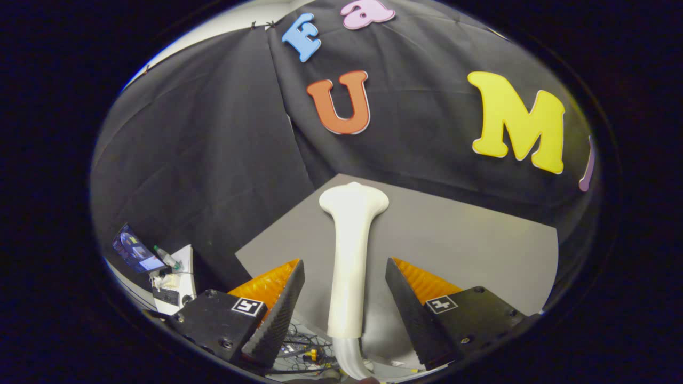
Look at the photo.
<question>I want to know how far the grey tabletop at 459,240 is from the camera.
A: 26 cm
B: 17 cm</question>
<answer>B</answer>
<question>I want to know how far the white garment steamer at 353,213 is from the camera.
A: 19 cm
B: 29 cm
C: 44 cm
D: 67 cm</question>
<answer>A</answer>
<question>I want to know how far the spot at 279,150 is from the camera.
A: 83 cm
B: 46 cm</question>
<answer>A</answer>
<question>I want to know how far the spot at 358,240 is from the camera.
A: 26 cm
B: 41 cm
C: 10 cm
D: 16 cm</question>
<answer>D</answer>
<question>I want to know how far the spot at 221,257 is from the camera.
A: 501 cm
B: 262 cm
C: 71 cm
D: 137 cm</question>
<answer>C</answer>
